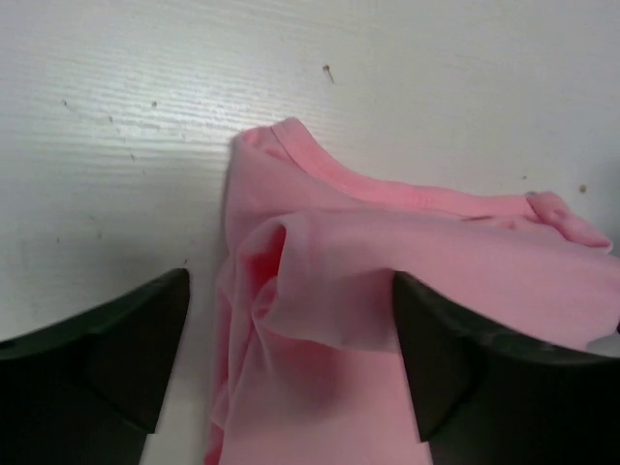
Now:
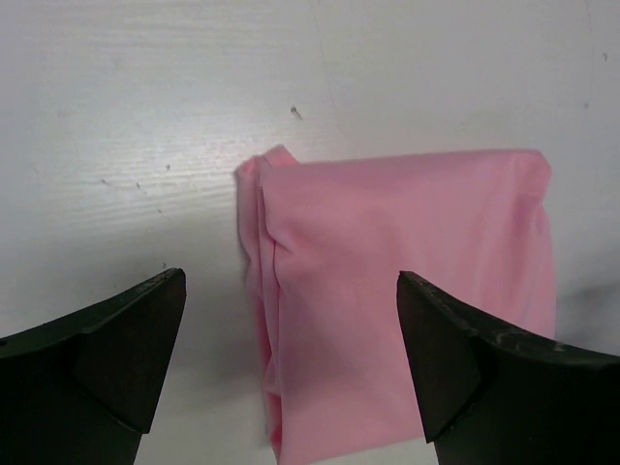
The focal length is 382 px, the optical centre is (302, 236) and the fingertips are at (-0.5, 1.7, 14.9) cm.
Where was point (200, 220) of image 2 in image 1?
[180, 180]
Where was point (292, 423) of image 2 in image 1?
[233, 451]
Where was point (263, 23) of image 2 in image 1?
out of view
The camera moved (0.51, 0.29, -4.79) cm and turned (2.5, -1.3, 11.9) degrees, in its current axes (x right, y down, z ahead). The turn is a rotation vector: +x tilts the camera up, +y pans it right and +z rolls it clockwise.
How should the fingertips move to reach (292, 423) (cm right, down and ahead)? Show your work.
Same point in image 1: (233, 451)
Lens distortion: small
Corrected for the turn = (233, 451) rotated by (-2.5, 1.3, -11.9) degrees = (289, 482)
Parallax in y = 482 − 423 = 59 px
Pixels from centre = 482 − 236 = 246 px
Depth = (focal length × move down − pixels from centre × move ahead) / parallax = (382 × 0.29 − 246 × (-4.79)) / 59 = (110.78 − (-1178.34)) / 59 = 1289.12 / 59 = 21.8 cm
Right of the camera ≈ -0.6 cm
Down from the camera ≈ 10.9 cm
Offset = (right, down, depth) − fingertips = (-0.6, 10.9, 21.8) − (-0.5, 1.7, 14.9) = (-0.1, 9.2, 6.9) cm
Between the fingers? no
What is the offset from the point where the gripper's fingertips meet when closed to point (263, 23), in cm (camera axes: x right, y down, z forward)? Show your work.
Same point in image 1: out of view, so can't triangulate
Depth ≈ 23.9 cm
Right of the camera = (x − centre x) × depth / focal length = (263 − 302) × 23.9 / 382 = -2.4 cm
Down from the camera = (y − centre y) × depth / focal length = (23 − 236) × 23.9 / 382 = -13.3 cm
Offset = (right, down, depth) − fingertips = (-2.4, -13.3, 23.9) − (-0.5, 1.7, 14.9) = (-1.9, -15.0, 9.0) cm
Between the fingers? no
